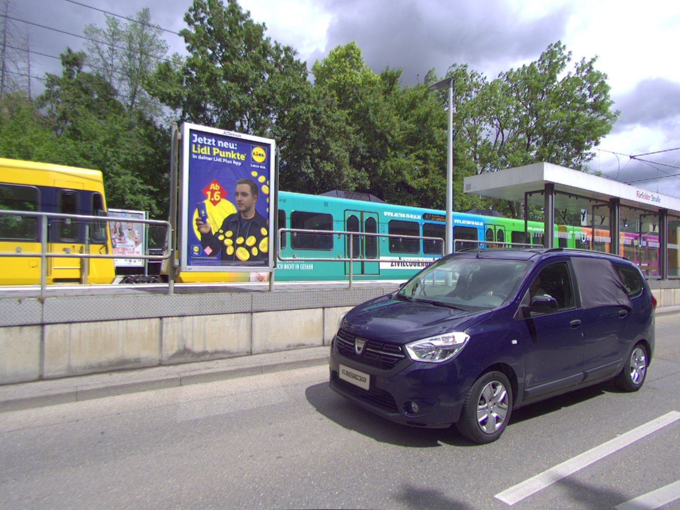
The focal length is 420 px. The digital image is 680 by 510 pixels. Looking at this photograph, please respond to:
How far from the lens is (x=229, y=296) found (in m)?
5.63

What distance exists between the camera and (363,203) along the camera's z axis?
1409cm

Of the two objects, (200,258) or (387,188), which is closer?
(200,258)

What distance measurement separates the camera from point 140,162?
17.0m

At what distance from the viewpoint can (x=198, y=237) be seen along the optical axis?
548 cm

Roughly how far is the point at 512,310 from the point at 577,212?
909 cm

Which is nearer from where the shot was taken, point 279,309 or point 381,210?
point 279,309

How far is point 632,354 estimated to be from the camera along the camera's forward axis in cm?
522

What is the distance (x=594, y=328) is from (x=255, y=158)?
4670 mm

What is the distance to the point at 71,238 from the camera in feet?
30.3

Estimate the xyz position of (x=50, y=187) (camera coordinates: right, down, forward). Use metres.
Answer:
(-6.34, -1.43, 9.05)

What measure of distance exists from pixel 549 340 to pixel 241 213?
4.08 m

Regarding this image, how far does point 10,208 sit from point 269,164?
3112mm

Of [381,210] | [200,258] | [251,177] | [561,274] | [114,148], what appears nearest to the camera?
[561,274]

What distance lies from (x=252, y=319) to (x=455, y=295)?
2.76 meters

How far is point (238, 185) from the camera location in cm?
577

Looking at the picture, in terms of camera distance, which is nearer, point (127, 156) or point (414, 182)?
point (127, 156)

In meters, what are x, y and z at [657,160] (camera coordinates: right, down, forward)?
(16.14, -4.60, 21.67)

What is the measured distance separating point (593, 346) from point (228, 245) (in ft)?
14.8

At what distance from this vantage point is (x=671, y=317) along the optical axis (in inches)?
455

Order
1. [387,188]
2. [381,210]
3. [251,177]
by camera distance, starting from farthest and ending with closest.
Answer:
[387,188] > [381,210] > [251,177]

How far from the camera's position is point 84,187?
9.42 m

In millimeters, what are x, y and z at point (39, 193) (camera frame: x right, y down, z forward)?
(-7949, -1569, 10906)
